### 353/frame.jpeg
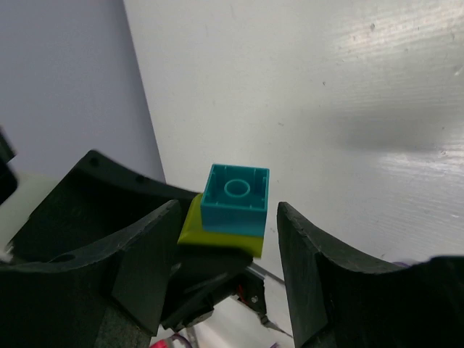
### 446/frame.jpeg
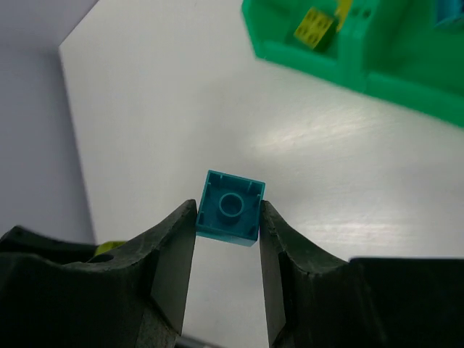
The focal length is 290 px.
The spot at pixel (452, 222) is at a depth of 0.260 m.
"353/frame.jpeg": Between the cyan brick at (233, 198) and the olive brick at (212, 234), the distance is 0.023 m.
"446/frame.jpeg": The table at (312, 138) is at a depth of 0.338 m.
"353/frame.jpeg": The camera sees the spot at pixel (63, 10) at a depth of 0.589 m.
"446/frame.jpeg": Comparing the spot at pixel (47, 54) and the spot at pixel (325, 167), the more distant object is the spot at pixel (47, 54).
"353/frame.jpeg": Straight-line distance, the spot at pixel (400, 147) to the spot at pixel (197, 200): 0.175 m.
